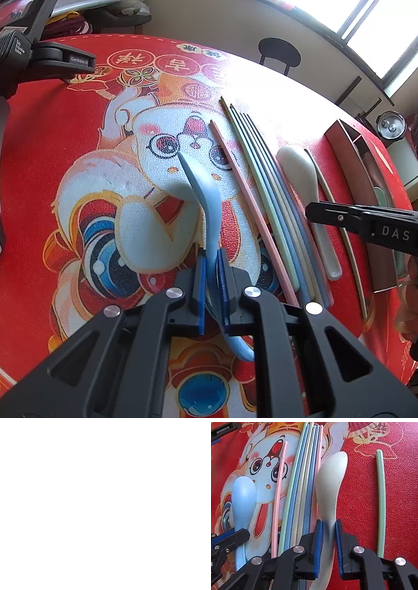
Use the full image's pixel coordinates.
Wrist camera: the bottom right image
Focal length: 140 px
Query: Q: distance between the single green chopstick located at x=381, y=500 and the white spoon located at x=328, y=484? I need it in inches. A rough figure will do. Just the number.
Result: 2
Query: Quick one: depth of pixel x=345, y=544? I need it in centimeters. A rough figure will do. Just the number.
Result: 9
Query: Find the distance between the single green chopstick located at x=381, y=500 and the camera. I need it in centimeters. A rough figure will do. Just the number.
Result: 12
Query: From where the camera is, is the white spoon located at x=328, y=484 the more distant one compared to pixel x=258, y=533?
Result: No
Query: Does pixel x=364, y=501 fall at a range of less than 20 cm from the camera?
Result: Yes
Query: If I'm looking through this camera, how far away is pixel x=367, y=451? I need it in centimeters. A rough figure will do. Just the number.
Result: 14
